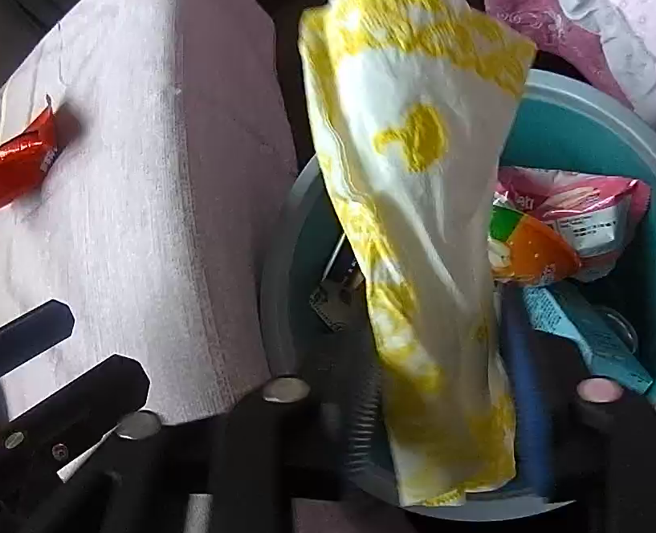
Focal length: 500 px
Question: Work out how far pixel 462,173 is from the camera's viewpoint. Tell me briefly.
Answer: Around 4.0 inches.

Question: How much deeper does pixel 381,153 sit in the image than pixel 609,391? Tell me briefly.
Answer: It's 1.0 inches farther away.

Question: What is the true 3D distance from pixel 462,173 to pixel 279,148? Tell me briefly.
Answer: That's roughly 11.4 inches.

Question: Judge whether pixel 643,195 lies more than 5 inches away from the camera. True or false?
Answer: true

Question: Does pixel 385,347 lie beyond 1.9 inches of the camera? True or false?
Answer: true

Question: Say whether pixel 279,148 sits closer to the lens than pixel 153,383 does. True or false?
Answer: false

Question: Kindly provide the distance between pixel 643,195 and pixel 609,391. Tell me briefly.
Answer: Looks like 7.6 inches.

